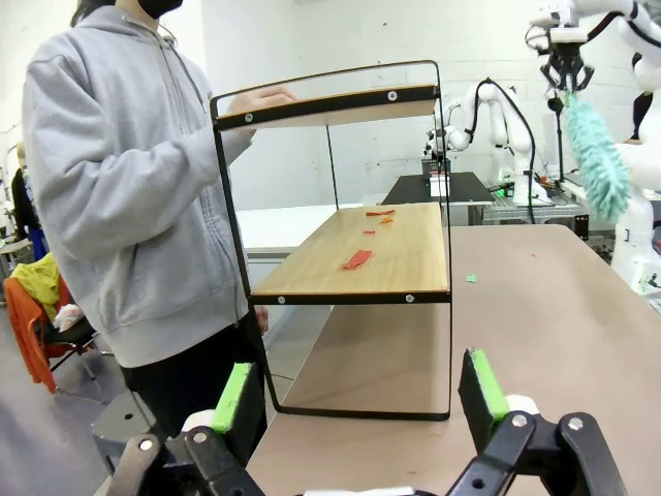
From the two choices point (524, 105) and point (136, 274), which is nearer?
point (136, 274)

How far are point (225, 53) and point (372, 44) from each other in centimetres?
172.9

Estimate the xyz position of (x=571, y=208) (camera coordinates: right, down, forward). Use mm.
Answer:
(1315, -251, 1741)

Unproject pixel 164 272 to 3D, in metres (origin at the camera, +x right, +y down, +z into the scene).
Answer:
(-0.237, 0.026, 0.498)

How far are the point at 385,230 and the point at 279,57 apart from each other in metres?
2.772

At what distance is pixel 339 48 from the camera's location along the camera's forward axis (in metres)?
3.201

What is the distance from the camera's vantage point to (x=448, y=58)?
3.024m

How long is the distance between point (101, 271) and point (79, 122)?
206mm

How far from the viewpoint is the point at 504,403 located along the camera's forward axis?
0.098 metres

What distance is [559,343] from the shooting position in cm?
46.7

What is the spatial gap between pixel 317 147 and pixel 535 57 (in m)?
2.353

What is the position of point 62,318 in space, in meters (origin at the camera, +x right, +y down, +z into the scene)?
(-1.486, 0.358, 1.674)

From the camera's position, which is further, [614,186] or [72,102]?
[614,186]

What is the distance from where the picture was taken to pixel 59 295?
1756 mm

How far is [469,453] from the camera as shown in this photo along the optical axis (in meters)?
0.322

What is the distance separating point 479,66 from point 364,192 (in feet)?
5.549

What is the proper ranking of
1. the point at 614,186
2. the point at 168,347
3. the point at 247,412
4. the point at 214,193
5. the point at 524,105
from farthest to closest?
the point at 524,105, the point at 214,193, the point at 168,347, the point at 614,186, the point at 247,412

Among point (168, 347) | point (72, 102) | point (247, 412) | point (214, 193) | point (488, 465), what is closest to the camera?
point (488, 465)

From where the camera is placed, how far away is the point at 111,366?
2.041 m

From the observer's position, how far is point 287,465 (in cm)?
34.4

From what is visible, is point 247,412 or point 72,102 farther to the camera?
point 72,102

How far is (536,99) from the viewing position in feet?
9.653

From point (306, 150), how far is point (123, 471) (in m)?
3.493
